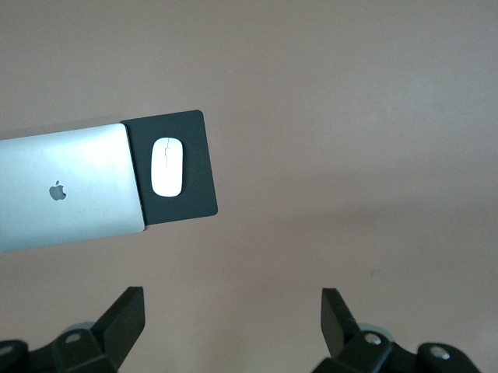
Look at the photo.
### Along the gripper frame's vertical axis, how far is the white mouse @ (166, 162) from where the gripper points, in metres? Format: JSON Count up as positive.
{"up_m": 0.077}

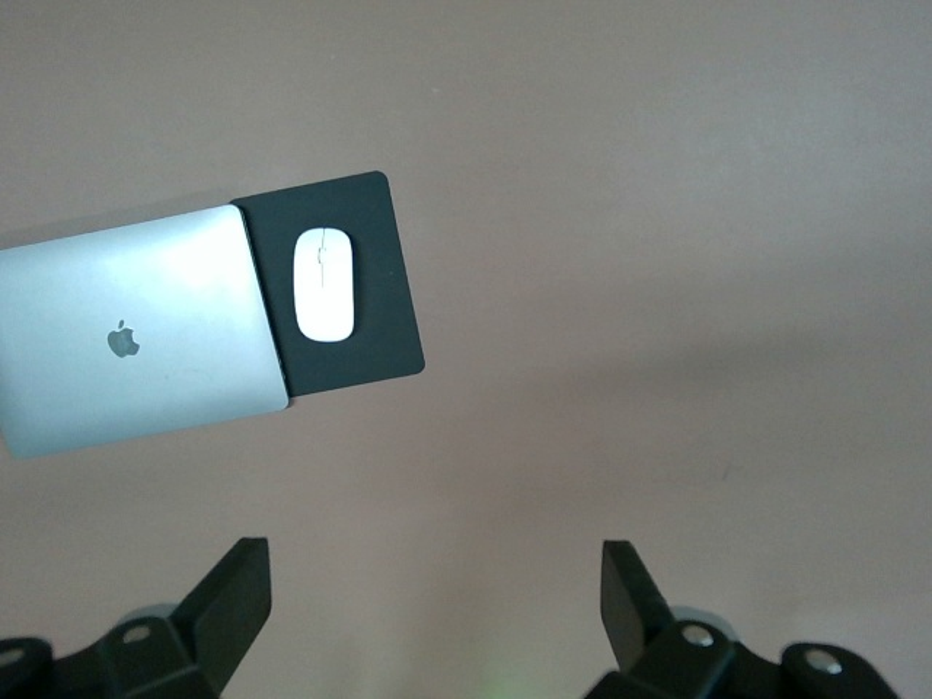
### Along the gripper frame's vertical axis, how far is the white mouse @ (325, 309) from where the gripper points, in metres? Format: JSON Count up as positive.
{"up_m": 0.073}

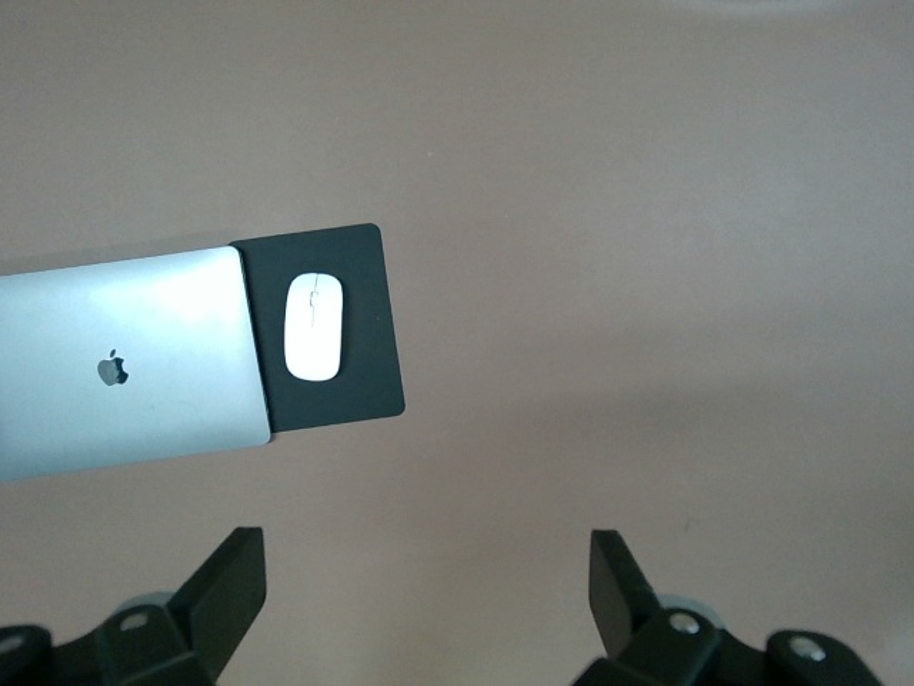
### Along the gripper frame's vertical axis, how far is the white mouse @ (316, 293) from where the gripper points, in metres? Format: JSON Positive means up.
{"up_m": 0.083}

